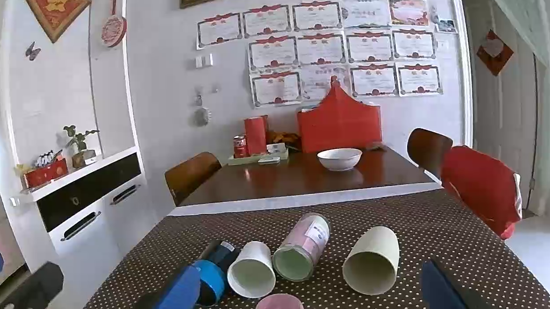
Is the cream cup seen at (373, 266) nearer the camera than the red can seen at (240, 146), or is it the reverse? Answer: The cream cup
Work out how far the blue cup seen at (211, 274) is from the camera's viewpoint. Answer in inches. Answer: Roughly 15.1 in
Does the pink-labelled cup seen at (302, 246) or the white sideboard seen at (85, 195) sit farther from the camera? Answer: The white sideboard
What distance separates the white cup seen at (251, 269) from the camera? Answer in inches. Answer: Roughly 16.2 in
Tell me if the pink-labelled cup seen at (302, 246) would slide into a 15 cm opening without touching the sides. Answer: Yes
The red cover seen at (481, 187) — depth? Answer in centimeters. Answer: Roughly 70.2 cm
